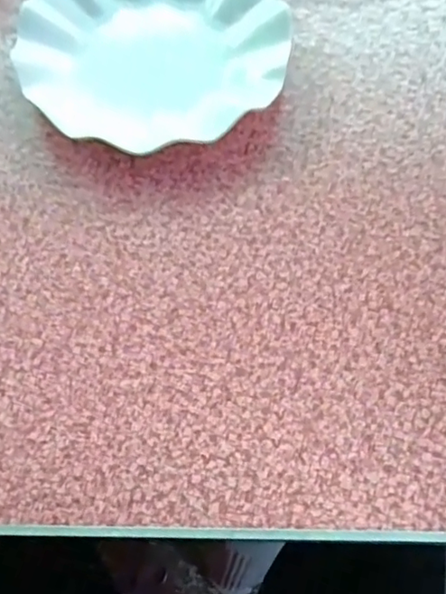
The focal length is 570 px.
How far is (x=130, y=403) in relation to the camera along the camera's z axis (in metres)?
0.312

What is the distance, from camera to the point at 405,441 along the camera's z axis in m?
0.304

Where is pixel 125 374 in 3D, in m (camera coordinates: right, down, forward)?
(-0.055, 0.044, 0.320)

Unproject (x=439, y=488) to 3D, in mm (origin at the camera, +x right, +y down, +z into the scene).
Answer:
(113, 100, 292)

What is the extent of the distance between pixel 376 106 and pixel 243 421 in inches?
9.54

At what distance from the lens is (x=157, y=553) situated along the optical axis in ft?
3.004

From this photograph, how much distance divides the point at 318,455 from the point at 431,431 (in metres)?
0.063

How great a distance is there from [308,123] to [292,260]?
108 millimetres

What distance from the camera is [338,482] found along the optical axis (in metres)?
0.292

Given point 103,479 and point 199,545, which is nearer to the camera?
point 103,479

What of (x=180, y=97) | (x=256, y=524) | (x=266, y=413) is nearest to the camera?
(x=256, y=524)

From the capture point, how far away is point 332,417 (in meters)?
0.311

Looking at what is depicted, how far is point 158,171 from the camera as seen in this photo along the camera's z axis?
387 millimetres

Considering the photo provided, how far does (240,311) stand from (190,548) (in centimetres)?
74.4

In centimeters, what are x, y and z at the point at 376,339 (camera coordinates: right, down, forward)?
(8.8, 2.6, 33.3)

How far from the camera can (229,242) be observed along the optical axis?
1.189 ft

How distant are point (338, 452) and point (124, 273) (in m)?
0.164

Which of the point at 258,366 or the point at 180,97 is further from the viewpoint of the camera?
the point at 180,97

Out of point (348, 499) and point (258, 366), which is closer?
point (348, 499)

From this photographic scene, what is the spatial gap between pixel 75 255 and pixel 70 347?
0.062 meters

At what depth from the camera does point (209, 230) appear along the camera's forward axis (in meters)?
0.366

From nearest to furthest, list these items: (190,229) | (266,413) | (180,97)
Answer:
(266,413) → (190,229) → (180,97)

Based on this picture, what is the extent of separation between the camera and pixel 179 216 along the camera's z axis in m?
0.372
